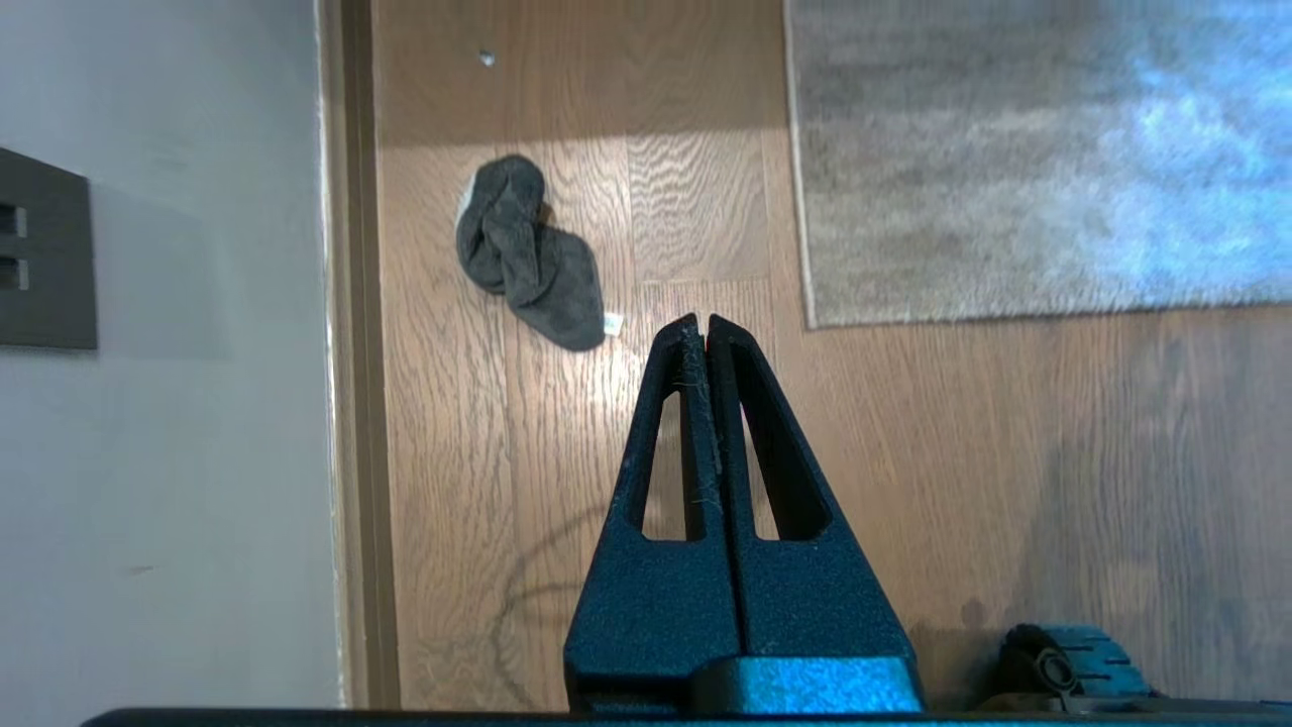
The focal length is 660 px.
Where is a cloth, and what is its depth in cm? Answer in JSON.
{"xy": [531, 256], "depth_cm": 55.5}
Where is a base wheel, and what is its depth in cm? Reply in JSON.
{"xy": [1061, 660], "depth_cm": 45.1}
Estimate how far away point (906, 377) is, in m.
0.61
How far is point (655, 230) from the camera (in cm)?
62.1
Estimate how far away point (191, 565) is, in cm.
38.4
